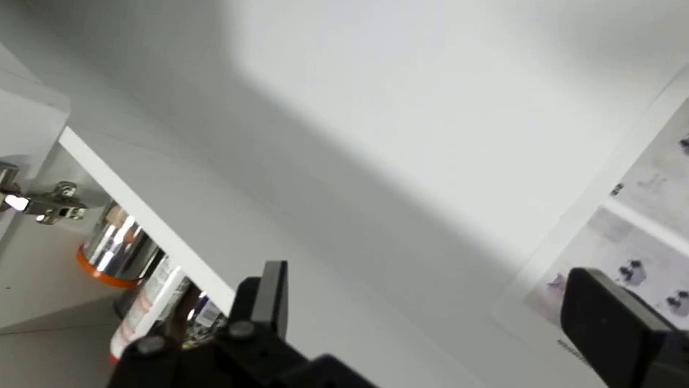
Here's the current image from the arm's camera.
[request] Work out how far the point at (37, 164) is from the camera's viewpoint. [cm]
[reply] Roughly 43.9 cm from the viewpoint.
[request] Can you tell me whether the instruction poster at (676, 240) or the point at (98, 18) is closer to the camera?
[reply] The instruction poster at (676, 240) sits closer.
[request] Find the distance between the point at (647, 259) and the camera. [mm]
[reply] Depth: 497 mm.
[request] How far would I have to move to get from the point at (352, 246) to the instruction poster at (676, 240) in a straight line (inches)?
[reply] roughly 12.7 in
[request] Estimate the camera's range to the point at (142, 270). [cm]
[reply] Roughly 53.9 cm from the viewpoint.
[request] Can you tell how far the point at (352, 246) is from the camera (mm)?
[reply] About 608 mm from the camera.
